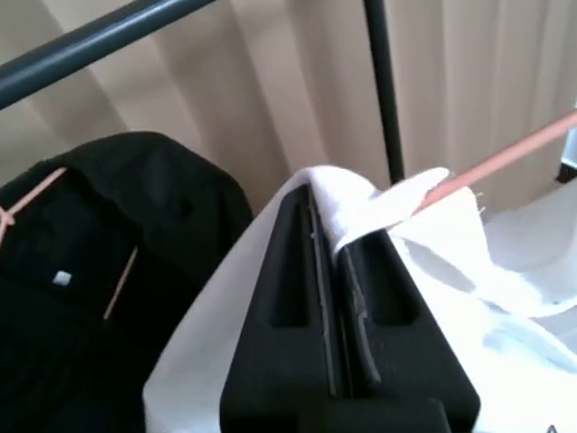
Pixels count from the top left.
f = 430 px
Camera distance of the surface at column 258, row 190?
A. 358.2 centimeters
B. 777.9 centimeters
C. 164.9 centimeters
D. 75.9 centimeters
Answer:
D
Hey, which is nearer the camera, the surface at column 100, row 283 or the surface at column 569, row 71?
A. the surface at column 100, row 283
B. the surface at column 569, row 71
Answer:
A
Which is closer to the camera if you compare the surface at column 92, row 397 and the surface at column 83, row 211?
A. the surface at column 92, row 397
B. the surface at column 83, row 211
Answer:
A
